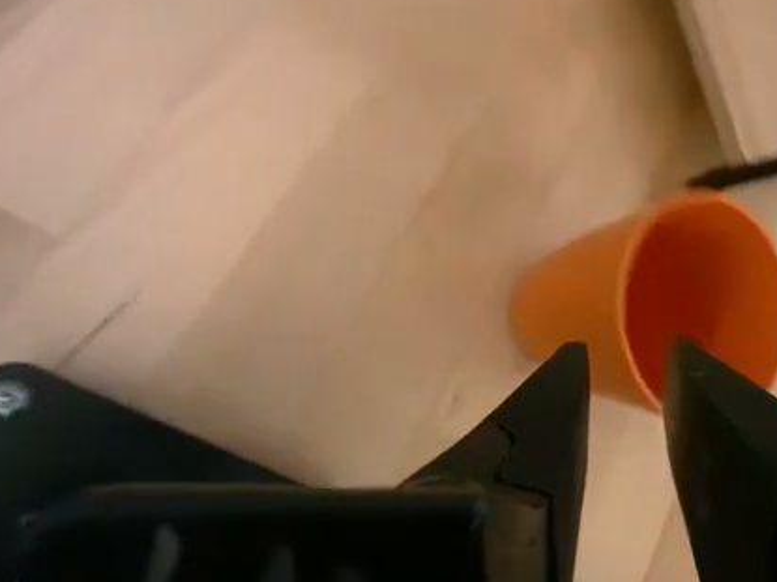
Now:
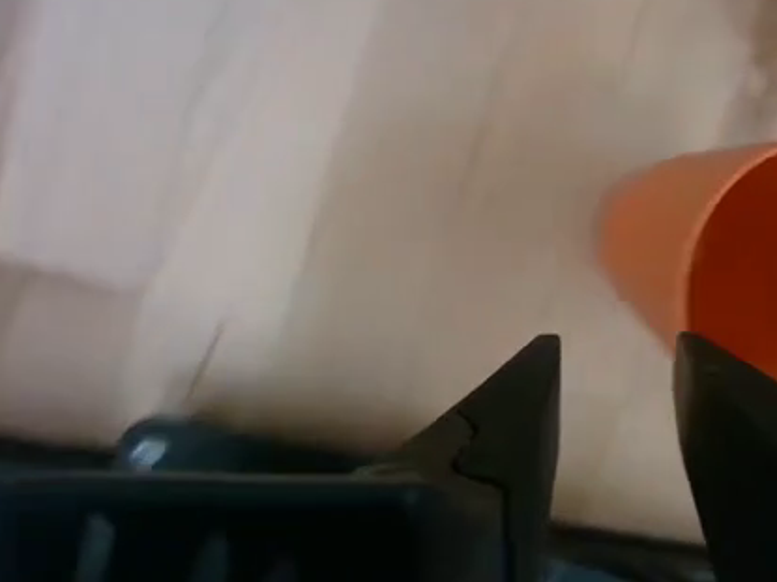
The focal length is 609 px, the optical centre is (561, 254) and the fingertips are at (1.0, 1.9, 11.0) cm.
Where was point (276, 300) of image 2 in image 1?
[197, 292]
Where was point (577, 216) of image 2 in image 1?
[493, 299]
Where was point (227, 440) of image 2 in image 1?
[107, 408]
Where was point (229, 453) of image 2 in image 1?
[108, 420]
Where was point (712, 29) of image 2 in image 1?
[625, 164]
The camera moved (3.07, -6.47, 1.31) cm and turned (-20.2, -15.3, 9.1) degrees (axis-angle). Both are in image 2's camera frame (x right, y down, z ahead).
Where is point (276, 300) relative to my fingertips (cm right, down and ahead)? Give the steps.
Match in image 1: (197, 292)
Lens distortion: small
With the camera's turn undone = (197, 292) rotated by (20.2, 15.3, -9.1) degrees = (379, 121)
Shift in y = 121 - 300 = -179 px
Pixels from centre = 121 - 254 = -133 px
Depth = (focal length * move down - pixels from centre * move ahead) / shift = (609 * (-6.47) - (-133) * 1.31) / (-179) = (-3940.23 - (-174.23)) / (-179) = -3766 / (-179) = 21.0 cm
Right of the camera = (x - centre x) * depth / focal length = (276 - 561) * 21.0 / 609 = -9.8 cm
Down from the camera = (y - centre y) * depth / focal length = (300 - 254) * 21.0 / 609 = 1.6 cm
From the fingertips = (right, down, depth) - fingertips = (-9.8, 1.6, 21.0) - (1.0, 1.9, 11.0) = (-10.8, -0.3, 10.0) cm
Between the fingers? no
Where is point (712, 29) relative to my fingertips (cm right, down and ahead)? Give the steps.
Match in image 1: (625, 164)
Lens distortion: small
With the camera's turn undone = (625, 164) rotated by (20.2, 15.3, -9.1) degrees = (782, -121)
Shift in y = -121 - 29 = -150 px
Pixels from centre = -121 - 254 = -375 px
Depth = (focal length * move down - pixels from centre * move ahead) / shift = (609 * (-6.47) - (-375) * 1.31) / (-150) = (-3940.23 - (-491.25)) / (-150) = -3448.98 / (-150) = 23.0 cm
Right of the camera = (x - centre x) * depth / focal length = (712 - 561) * 23.0 / 609 = 5.7 cm
Down from the camera = (y - centre y) * depth / focal length = (29 - 254) * 23.0 / 609 = -8.5 cm
From the fingertips = (right, down, depth) - fingertips = (5.7, -8.5, 23.0) - (1.0, 1.9, 11.0) = (4.7, -10.4, 12.0) cm
Between the fingers? no
